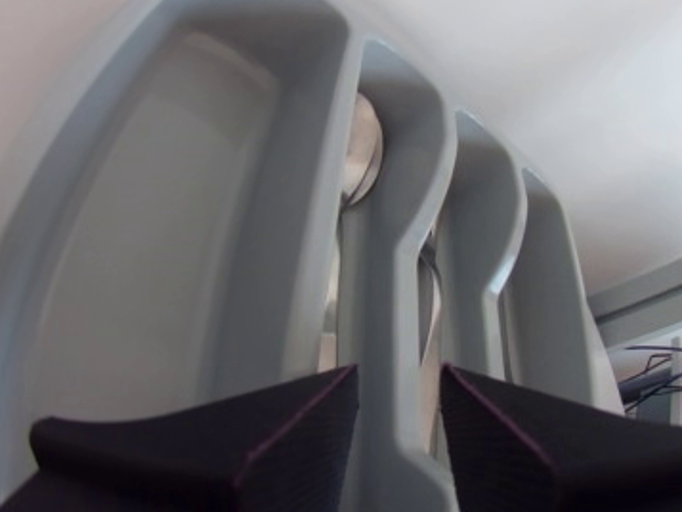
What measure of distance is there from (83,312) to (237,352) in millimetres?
53

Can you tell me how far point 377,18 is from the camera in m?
0.353

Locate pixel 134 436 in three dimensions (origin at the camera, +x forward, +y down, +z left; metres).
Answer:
(0.050, 0.024, 0.028)

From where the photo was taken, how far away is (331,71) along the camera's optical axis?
6.61 inches

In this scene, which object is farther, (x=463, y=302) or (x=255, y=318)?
(x=463, y=302)

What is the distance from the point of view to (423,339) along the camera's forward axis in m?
0.208

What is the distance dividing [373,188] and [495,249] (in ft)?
0.253

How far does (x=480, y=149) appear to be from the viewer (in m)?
0.244

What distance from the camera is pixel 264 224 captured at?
0.485ft

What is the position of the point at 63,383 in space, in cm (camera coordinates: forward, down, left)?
(10.7, 3.7, 8.5)

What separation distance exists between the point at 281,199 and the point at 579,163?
1.721 ft

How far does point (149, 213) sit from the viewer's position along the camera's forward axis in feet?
0.487

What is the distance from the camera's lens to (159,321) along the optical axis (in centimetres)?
13.6

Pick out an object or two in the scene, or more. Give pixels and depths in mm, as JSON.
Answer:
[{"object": "spoon", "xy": [362, 146], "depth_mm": 210}]

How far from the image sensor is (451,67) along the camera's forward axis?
42.8 centimetres

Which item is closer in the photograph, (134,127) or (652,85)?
(134,127)

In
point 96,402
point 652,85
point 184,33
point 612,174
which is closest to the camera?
point 96,402

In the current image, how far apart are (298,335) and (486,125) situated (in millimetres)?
188
